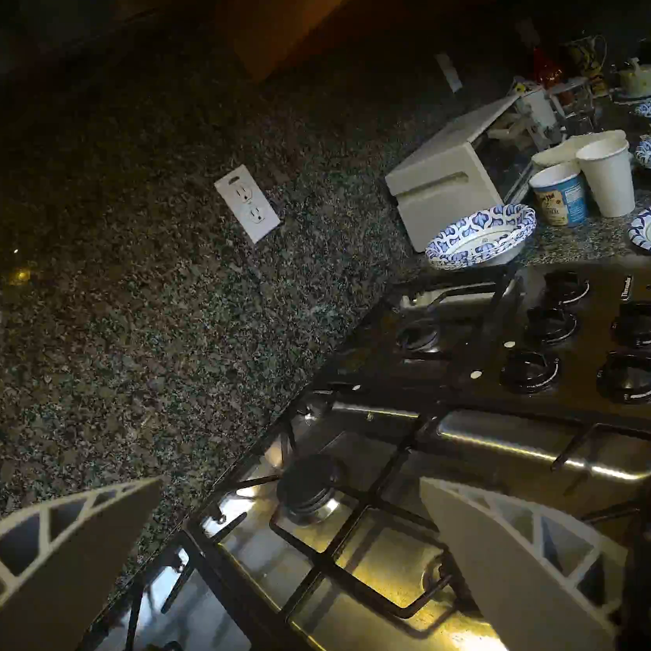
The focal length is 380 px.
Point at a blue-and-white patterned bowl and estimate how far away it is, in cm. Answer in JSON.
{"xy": [499, 238], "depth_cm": 52.9}
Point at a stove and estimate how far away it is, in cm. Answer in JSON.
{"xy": [562, 386], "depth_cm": 35.4}
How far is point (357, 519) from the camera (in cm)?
36.4
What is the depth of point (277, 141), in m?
0.63
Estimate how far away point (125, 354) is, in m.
0.52
